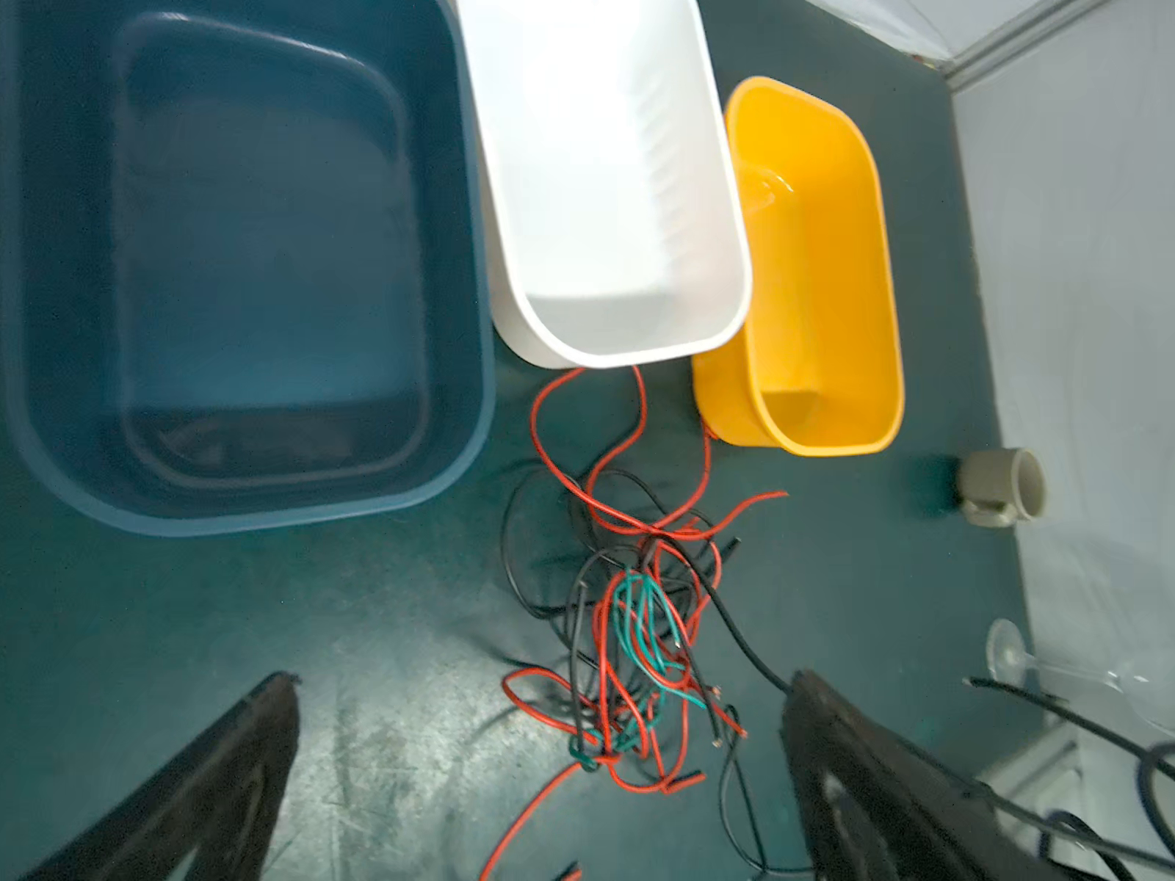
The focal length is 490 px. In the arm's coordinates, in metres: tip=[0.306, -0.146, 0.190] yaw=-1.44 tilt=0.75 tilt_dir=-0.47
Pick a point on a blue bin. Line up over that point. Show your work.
Blue bin: at (245, 346)
Where the gripper would land: (363, 577)
Offset right in the image ≈ -0.059 m
Offset up in the image ≈ 0.105 m
Image right, in the arm's axes = (cos(yaw), sin(yaw)) = (cos(-1.44), sin(-1.44)) = (0.130, -0.991)
Image up, in the arm's axes = (-sin(yaw), cos(yaw)) = (0.991, 0.130)
Move = offset right × image right + offset up × image up = -0.059 × (0.130, -0.991) + 0.105 × (0.991, 0.130) = (0.096, 0.072) m
Goal = tip + move = (0.306, -0.146) + (0.096, 0.072) = (0.402, -0.074) m
Distance to move = √(0.096² + 0.072²) = 0.120 m
Lined up already (within 0.02 m)? 0.120 ≥ 0.02, so no
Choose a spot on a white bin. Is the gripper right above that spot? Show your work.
White bin: at (627, 285)
Where the gripper would land: (363, 577)
Offset right in the image ≈ 0.166 m
Offset up in the image ≈ 0.173 m
Image right, in the arm's axes = (cos(yaw), sin(yaw)) = (cos(-1.44), sin(-1.44)) = (0.130, -0.991)
Image up, in the arm's axes = (-sin(yaw), cos(yaw)) = (0.991, 0.130)
Move = offset right × image right + offset up × image up = 0.166 × (0.130, -0.991) + 0.173 × (0.991, 0.130) = (0.193, -0.142) m
Goal = tip + move = (0.306, -0.146) + (0.193, -0.142) = (0.499, -0.288) m
Distance to move = √(0.193² + (-0.142)²) = 0.240 m
Lined up (within 0.02 m)? 0.240 ≥ 0.02, so no
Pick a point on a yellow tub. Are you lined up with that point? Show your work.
Yellow tub: at (798, 387)
Where the gripper would land: (363, 577)
Offset right in the image ≈ 0.344 m
Offset up in the image ≈ 0.122 m
Image right, in the arm's axes = (cos(yaw), sin(yaw)) = (cos(-1.44), sin(-1.44)) = (0.130, -0.991)
Image up, in the arm's axes = (-sin(yaw), cos(yaw)) = (0.991, 0.130)
Move = offset right × image right + offset up × image up = 0.344 × (0.130, -0.991) + 0.122 × (0.991, 0.130) = (0.166, -0.325) m
Goal = tip + move = (0.306, -0.146) + (0.166, -0.325) = (0.472, -0.471) m
Distance to move = √(0.166² + (-0.325)²) = 0.365 m
Lined up (within 0.02 m)? 0.365 ≥ 0.02, so no
